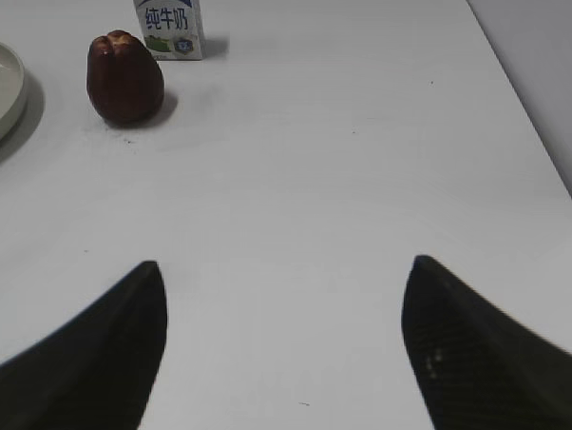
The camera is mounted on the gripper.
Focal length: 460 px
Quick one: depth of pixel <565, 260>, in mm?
That's 349 mm.
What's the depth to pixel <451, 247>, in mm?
The camera is 364 mm from pixel <451, 247>.
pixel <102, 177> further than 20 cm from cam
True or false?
true
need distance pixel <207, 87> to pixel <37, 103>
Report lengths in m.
Close to 0.187 m.
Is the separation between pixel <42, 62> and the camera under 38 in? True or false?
true
